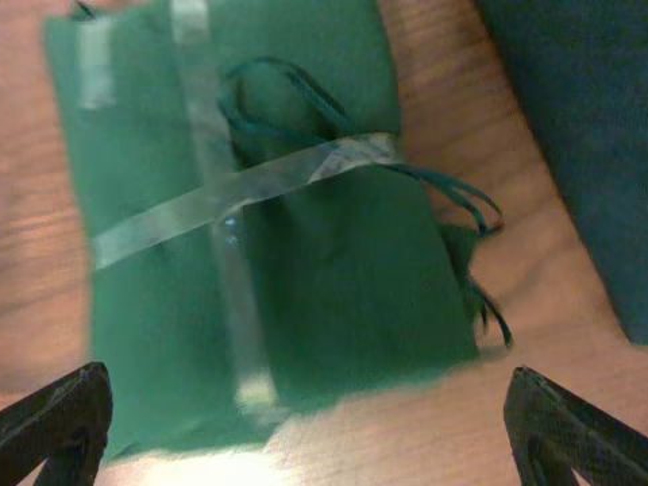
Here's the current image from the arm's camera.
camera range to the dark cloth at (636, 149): 0.166 metres
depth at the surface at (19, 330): 0.187 metres
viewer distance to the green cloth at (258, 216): 0.147 metres
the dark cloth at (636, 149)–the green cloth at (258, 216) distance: 0.142 metres
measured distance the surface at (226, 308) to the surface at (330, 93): 0.080 metres
